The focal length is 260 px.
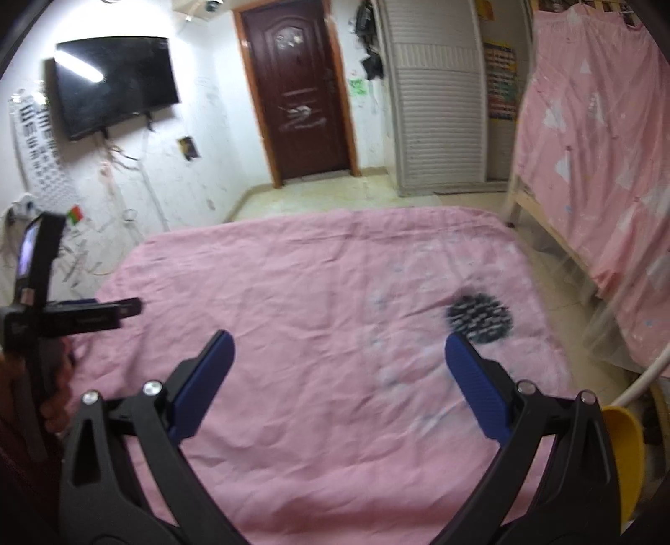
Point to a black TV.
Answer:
[115, 80]

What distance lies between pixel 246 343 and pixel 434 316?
0.482 ft

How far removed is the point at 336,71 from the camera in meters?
1.88

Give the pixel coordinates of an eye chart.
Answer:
(40, 147)

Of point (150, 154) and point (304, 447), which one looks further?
point (150, 154)

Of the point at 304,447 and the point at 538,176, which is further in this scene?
the point at 538,176

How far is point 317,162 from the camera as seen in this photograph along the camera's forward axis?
2.52 metres

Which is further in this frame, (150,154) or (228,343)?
(150,154)

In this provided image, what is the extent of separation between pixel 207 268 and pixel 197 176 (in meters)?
1.78

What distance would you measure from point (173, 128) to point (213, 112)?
26.29 inches

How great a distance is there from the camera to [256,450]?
0.12m

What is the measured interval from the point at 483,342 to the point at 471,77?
6.791ft

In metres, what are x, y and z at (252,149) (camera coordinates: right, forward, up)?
(-0.892, 2.349, 1.167)

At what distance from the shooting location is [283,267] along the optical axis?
0.841ft

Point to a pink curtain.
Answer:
(586, 147)

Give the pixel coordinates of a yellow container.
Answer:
[626,445]

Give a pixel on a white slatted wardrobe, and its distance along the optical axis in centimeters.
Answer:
[440,105], 153.4 centimeters

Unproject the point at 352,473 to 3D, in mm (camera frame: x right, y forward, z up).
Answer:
(7, 104, -112)

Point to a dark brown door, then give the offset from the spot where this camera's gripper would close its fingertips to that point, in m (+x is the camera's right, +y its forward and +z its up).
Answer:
(297, 97), offset (-0.407, 1.981, 1.662)

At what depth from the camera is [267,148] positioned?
2341mm

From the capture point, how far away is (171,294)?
0.825ft

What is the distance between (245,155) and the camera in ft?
7.80

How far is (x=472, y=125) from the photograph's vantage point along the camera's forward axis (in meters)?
1.60
